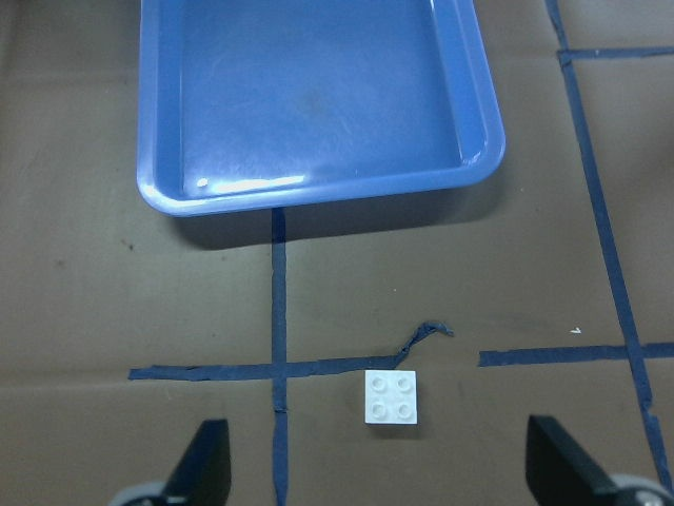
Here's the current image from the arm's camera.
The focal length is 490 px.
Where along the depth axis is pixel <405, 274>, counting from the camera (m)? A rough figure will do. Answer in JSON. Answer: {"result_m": 0.35}
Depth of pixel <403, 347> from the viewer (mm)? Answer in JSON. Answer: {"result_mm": 330}
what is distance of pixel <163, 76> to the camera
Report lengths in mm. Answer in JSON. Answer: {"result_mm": 394}
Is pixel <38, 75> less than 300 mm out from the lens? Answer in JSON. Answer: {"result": false}
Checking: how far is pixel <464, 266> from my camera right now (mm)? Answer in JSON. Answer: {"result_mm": 350}
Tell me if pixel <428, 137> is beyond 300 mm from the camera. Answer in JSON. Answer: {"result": true}
